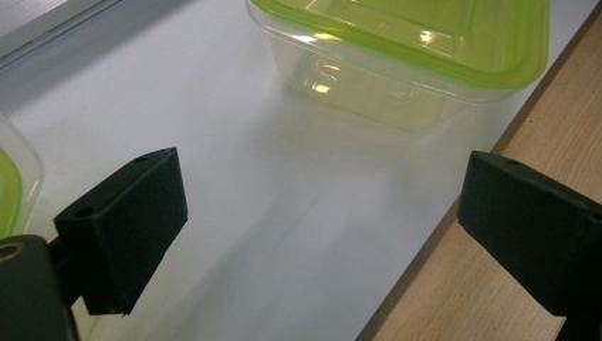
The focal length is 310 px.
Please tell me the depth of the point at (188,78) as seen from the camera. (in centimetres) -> I'd say 17.6 cm.
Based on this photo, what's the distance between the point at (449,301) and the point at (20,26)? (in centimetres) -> About 27.4 cm.
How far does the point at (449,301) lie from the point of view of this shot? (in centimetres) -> Roughly 12.8 cm from the viewpoint.
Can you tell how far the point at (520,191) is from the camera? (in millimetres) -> It's about 74 mm away.
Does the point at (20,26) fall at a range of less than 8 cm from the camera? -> no
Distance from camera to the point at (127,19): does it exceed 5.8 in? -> yes
